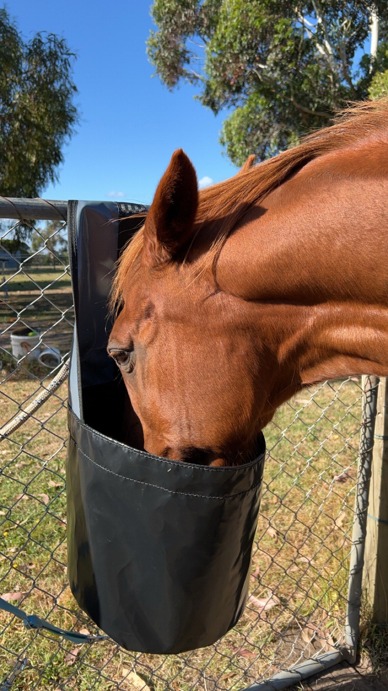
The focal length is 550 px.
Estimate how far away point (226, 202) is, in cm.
90.4
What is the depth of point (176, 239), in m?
0.906
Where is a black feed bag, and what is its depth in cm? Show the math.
Location: (135, 495)
Opposite edges: (70, 202), (183, 647)
Apparent span = √((183 − 70)² + (647 − 202)²) = 459 px
Actual span ≈ 69.1 cm
Depth = focal length × actual span / apparent span = 550 × 69.1 / 459 = 82.8 cm
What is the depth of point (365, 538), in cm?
130.4
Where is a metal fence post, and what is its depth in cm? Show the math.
Location: (360, 515)
Opposite edges: (350, 662), (370, 376)
Apparent span = √((370 − 350)² + (662 − 376)²) = 287 px
Actual span ≈ 66.4 cm
Depth = focal length × actual span / apparent span = 550 × 66.4 / 287 = 127.2 cm
